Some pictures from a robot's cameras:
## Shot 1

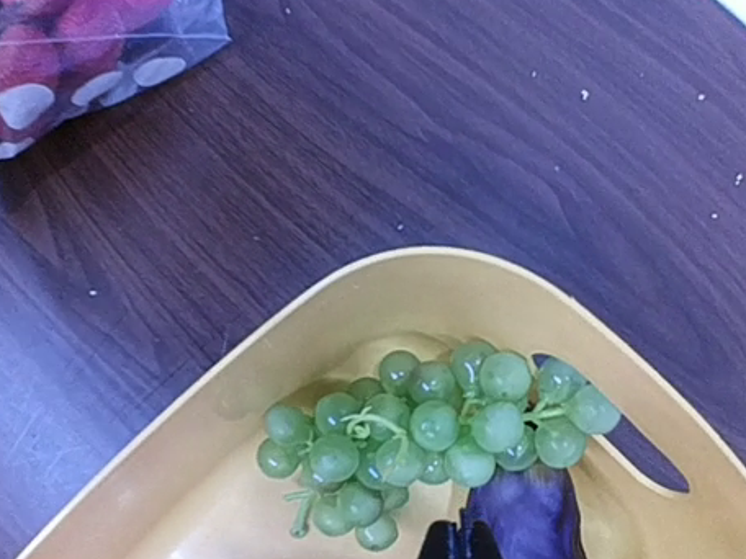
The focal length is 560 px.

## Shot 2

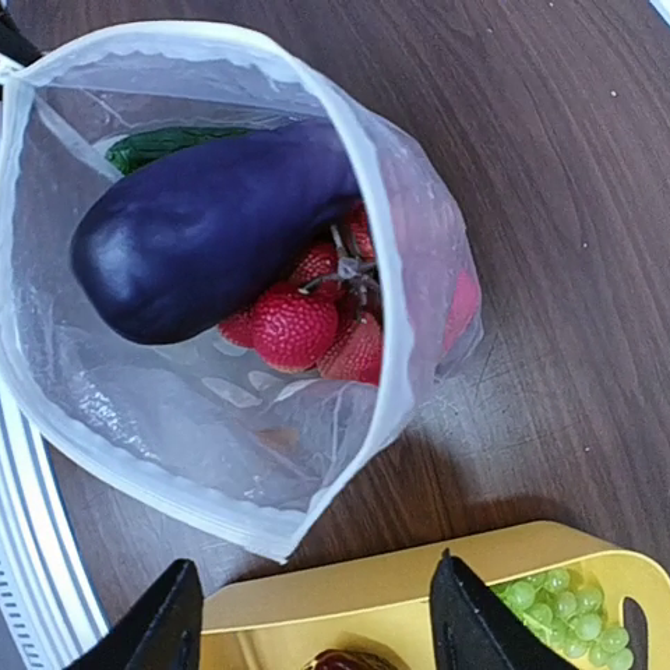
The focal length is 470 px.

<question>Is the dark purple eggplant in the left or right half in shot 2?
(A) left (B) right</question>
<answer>(A)</answer>
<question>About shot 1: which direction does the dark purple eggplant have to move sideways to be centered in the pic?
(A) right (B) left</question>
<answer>(B)</answer>
